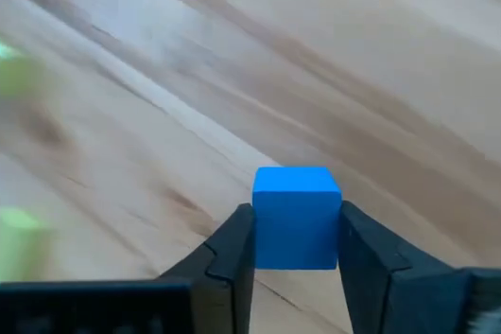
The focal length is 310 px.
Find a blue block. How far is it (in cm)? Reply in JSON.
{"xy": [297, 196], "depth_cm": 10.3}
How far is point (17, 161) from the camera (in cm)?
20.5
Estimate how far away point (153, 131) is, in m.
0.172
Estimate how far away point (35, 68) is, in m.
0.194
